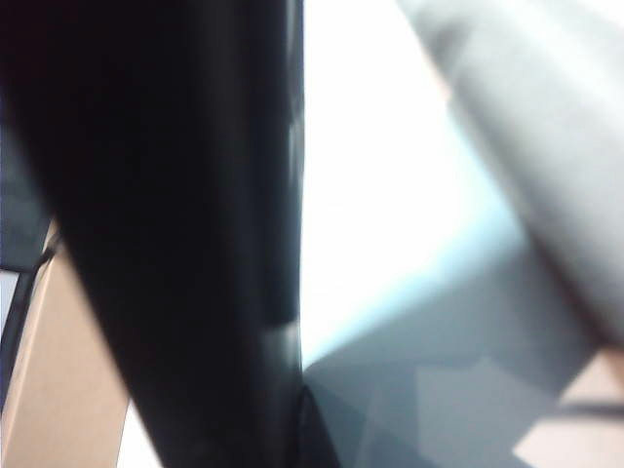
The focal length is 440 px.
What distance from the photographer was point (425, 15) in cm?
16.0

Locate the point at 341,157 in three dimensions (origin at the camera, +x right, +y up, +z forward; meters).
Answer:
(0.010, 0.031, 0.181)

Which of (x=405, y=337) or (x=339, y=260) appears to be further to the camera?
(x=339, y=260)

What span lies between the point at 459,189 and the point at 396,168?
1.14 inches

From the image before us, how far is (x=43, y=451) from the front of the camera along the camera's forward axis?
28.5 cm

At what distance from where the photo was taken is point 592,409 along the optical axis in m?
0.092

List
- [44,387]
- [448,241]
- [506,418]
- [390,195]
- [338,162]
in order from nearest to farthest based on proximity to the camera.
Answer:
1. [506,418]
2. [448,241]
3. [390,195]
4. [338,162]
5. [44,387]

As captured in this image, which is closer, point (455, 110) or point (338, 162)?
point (455, 110)

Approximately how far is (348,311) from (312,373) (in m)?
0.029

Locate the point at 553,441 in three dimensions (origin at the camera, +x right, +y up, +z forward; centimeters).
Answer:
(5.1, -4.5, 9.6)

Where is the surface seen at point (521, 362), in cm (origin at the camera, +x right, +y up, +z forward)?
(4.8, -3.1, 10.6)

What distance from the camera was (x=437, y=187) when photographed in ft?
0.451

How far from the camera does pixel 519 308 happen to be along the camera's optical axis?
0.109 m

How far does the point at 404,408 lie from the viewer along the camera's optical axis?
12.9cm

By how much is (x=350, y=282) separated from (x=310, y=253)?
0.030m

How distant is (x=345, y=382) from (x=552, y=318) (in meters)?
0.072

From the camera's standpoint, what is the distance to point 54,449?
0.286 meters

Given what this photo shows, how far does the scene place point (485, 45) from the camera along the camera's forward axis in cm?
13.5

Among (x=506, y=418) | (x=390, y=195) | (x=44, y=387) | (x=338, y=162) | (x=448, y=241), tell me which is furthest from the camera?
(x=44, y=387)

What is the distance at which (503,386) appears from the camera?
108 mm

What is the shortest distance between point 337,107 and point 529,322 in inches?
4.77

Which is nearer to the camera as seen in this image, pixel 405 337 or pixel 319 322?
pixel 405 337
